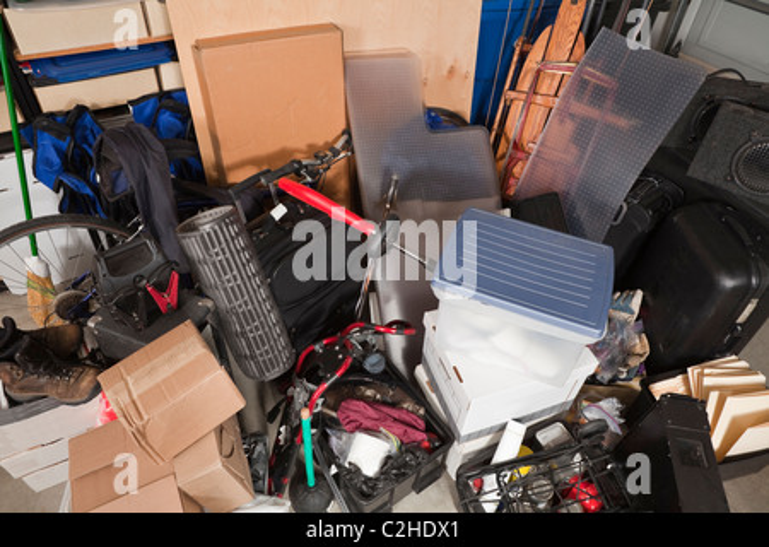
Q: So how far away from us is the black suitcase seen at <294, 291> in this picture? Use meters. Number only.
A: 1.9
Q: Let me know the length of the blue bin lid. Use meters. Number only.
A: 0.4
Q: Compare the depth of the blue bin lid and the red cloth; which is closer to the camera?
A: blue bin lid
